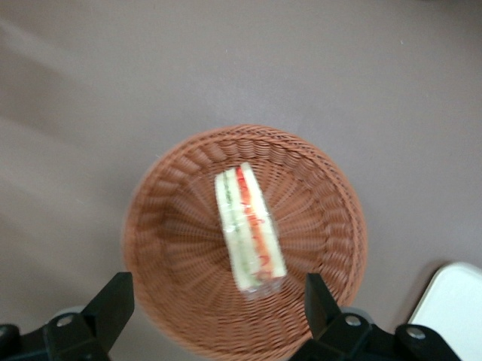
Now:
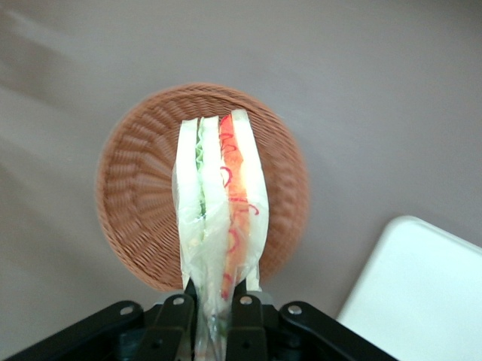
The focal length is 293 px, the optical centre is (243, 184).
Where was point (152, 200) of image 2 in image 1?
[183, 248]
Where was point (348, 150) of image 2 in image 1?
[393, 192]
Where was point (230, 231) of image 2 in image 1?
moved
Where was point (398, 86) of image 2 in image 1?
[444, 127]
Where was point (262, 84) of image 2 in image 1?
[306, 120]
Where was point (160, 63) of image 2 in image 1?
[190, 92]
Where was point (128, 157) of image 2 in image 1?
[157, 203]
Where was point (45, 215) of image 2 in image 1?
[49, 266]
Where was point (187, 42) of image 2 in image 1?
[221, 69]
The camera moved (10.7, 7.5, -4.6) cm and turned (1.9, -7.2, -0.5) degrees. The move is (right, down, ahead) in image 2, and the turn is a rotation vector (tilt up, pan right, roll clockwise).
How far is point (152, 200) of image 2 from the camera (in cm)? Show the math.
Same point in image 1: (183, 248)
Lens distortion: small
Corrected for the turn = (183, 248) rotated by (-1.9, 7.2, 0.5) degrees = (220, 257)
Parallax in x = 220 − 152 = 68 px
Pixels from centre = 220 − 243 = -23 px
Depth = (focal length × move right − pixels from centre × move ahead) ÷ parallax = (293 × 10.7 − (-23) × (-4.6)) ÷ 68 = (3135.1 − 105.8) ÷ 68 = 3029.3 ÷ 68 = 44.5 cm
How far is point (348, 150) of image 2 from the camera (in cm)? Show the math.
Same point in image 1: (393, 192)
Lens distortion: small
Corrected for the turn = (393, 192) rotated by (-1.9, 7.2, 0.5) degrees = (443, 204)
Parallax in x = 443 − 348 = 95 px
Pixels from centre = 443 − 243 = 200 px
Depth = (focal length × move right − pixels from centre × move ahead) ÷ parallax = (293 × 10.7 − 200 × (-4.6)) ÷ 95 = (3135.1 − (-920)) ÷ 95 = 4055.1 ÷ 95 = 42.7 cm
